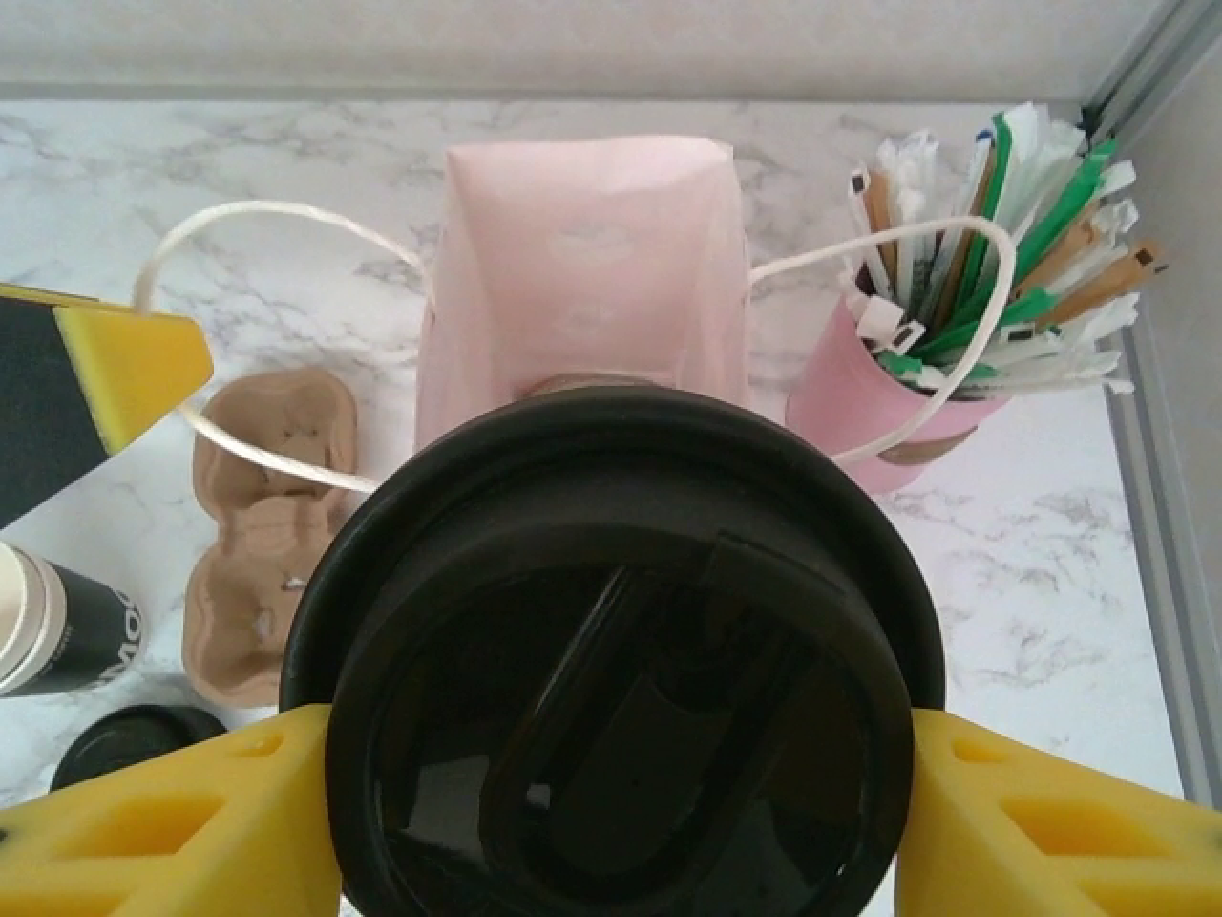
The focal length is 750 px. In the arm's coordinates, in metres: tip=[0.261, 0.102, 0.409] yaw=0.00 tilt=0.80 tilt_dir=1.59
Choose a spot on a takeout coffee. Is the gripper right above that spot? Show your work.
Takeout coffee: at (631, 669)
Spot straight below the gripper: (615, 755)
Error right in the picture ≈ 0.002 m
Error up in the picture ≈ 0.008 m
Picture right, in the arm's axes = (cos(yaw), sin(yaw)) = (cos(0.00), sin(0.00)) = (1.000, 0.000)
Picture up, in the arm's axes = (-sin(yaw), cos(yaw)) = (0.000, 1.000)
Move = error right × picture right + error up × picture up = 0.002 × (1.000, 0.000) + 0.008 × (0.000, 1.000) = (0.002, 0.008) m
New position = tip + move = (0.261, 0.102) + (0.002, 0.008) = (0.263, 0.110) m
Distance to move = √(0.002² + 0.008²) = 0.008 m
Lined up (within 0.02 m)? 0.008 < 0.02, so yes
